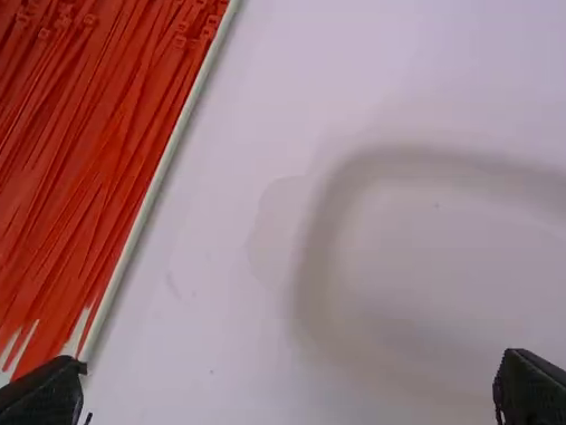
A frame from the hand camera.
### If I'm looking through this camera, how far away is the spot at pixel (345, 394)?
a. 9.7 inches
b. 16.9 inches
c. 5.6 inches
a. 9.7 inches

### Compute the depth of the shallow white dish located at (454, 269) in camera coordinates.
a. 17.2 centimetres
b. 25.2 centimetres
b. 25.2 centimetres

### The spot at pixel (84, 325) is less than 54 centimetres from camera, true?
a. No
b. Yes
b. Yes

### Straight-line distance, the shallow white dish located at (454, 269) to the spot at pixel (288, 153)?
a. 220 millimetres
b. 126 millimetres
b. 126 millimetres

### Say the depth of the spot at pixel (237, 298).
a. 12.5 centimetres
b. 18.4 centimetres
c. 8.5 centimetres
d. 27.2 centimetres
d. 27.2 centimetres

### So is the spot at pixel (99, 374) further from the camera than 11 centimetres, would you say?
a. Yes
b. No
a. Yes

